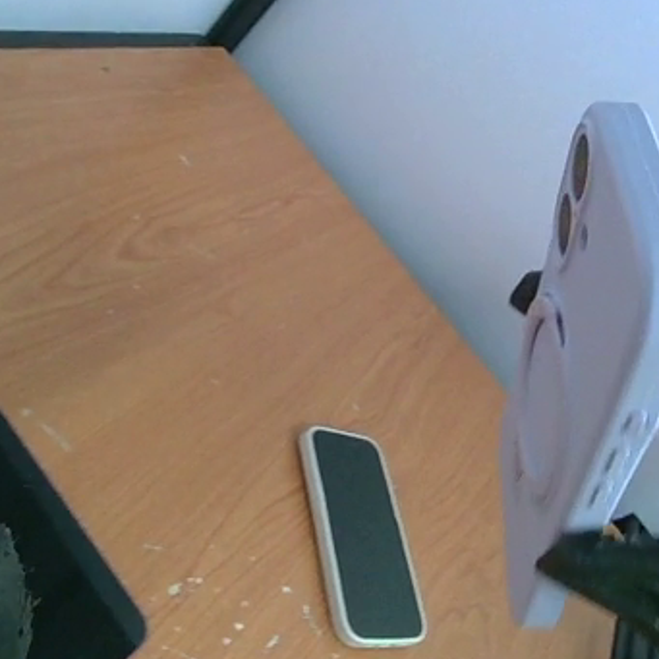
In photo terms, if a rope tied to the case near (615, 314) is pulled rightwards, does the case near (615, 314) move away from the centre or toward the centre? Answer in JSON.
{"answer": "away from the centre"}
Turning the photo upside down by spinning it 180 degrees, on which side would the case near (615, 314) appear, left or right? Answer in JSON.
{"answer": "left"}
